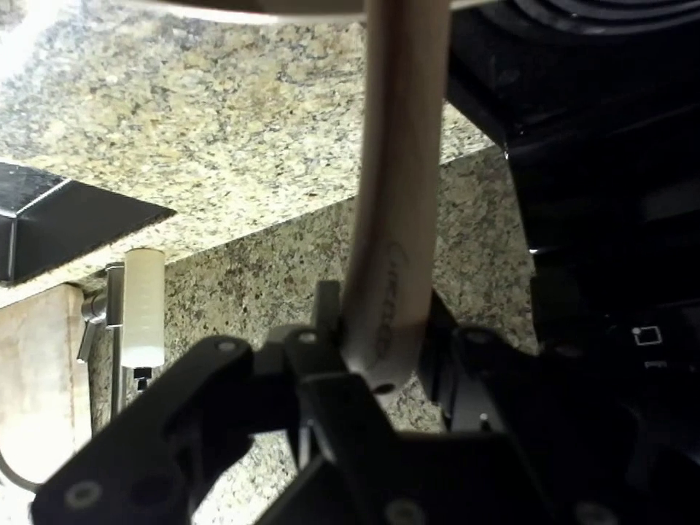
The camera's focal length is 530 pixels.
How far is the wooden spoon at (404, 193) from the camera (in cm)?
13.8
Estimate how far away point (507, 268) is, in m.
0.53
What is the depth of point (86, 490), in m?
0.08
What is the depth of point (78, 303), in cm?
100.6
